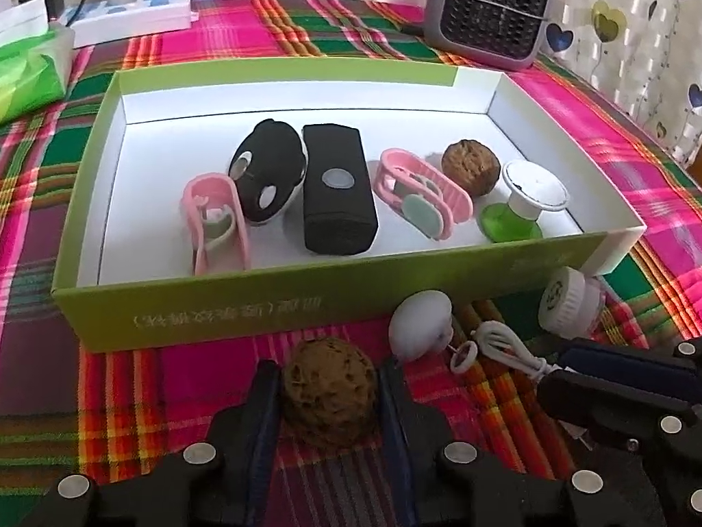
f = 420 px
### Going by the photo, to move the white power strip to where the white-and-green knob is, would you go right or left? Format: JSON
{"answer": "right"}

### Keeping the brown walnut-like ball where it is, which way must the white power strip be moved to reach it, right or left? Format: JSON
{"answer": "right"}

### The white power strip is where the brown walnut-like ball needs to go. Does it have to move closer to the camera or farther from the camera? Format: JSON
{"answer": "farther"}

### Can you confirm whether the brown walnut-like ball is narrower than 10 mm? Format: JSON
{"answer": false}

### From the camera's view, to reach the white power strip, which way must the green box @ (x=258, y=310) travel horizontally? Format: JSON
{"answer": "left"}

### To head to the brown walnut-like ball, should the white-and-green knob move down or up in the image? Format: JSON
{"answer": "down"}

### How does the white-and-green knob compare with the brown walnut-like ball in distance from the camera? Answer farther or closer. Format: JSON
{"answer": "farther"}

### Would getting the white power strip to the green box @ (x=258, y=310) involve moving it closer to the camera or farther from the camera? Format: JSON
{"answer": "closer"}

